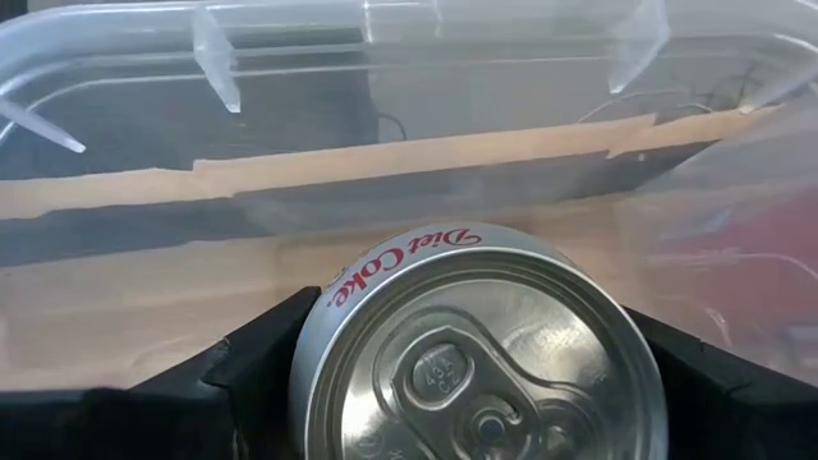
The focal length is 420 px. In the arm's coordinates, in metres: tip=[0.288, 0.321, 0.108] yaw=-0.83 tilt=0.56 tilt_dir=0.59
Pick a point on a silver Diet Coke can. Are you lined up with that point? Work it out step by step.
Silver Diet Coke can: at (479, 345)
Where the gripper would land: (450, 306)
Offset right in the picture: about -0.002 m
Offset up in the picture: about -0.008 m
Picture right, in the arm's axes = (cos(yaw), sin(yaw)) = (cos(-0.83), sin(-0.83)) = (0.675, -0.738)
Picture up, in the arm's axes = (-sin(yaw), cos(yaw)) = (0.738, 0.675)
Move = offset right * picture right + offset up * picture up = -0.002 * (0.675, -0.738) + (-0.008) * (0.738, 0.675) = (-0.007, -0.004) m
Goal = tip + move = (0.288, 0.321) + (-0.007, -0.004) = (0.281, 0.317) m
Distance to move = sqrt((-0.007)^2 + (-0.004)^2) = 0.008 m
Lined up (within 0.02 m)? 0.008 < 0.02, so yes
